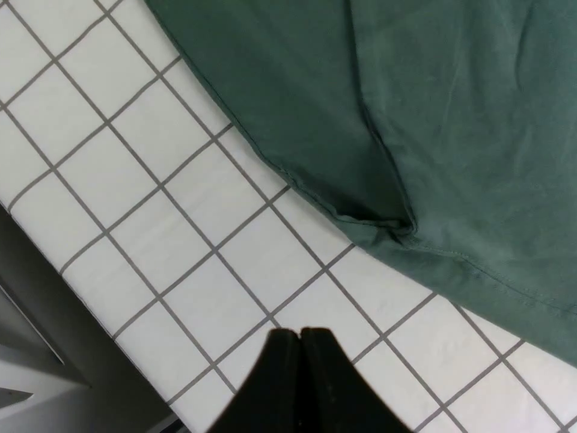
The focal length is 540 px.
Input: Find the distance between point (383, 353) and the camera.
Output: 294mm
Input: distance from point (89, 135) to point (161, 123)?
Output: 41mm
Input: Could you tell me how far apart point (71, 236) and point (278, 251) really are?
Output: 117mm
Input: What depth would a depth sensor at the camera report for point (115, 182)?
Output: 307mm
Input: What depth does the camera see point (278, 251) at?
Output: 300mm
